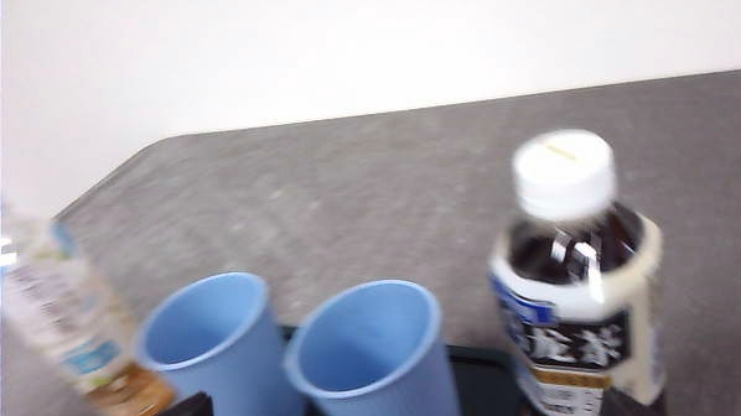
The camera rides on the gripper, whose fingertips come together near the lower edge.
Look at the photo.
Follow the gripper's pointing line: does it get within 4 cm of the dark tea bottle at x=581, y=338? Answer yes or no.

no

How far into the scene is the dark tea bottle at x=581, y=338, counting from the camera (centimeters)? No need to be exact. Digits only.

19

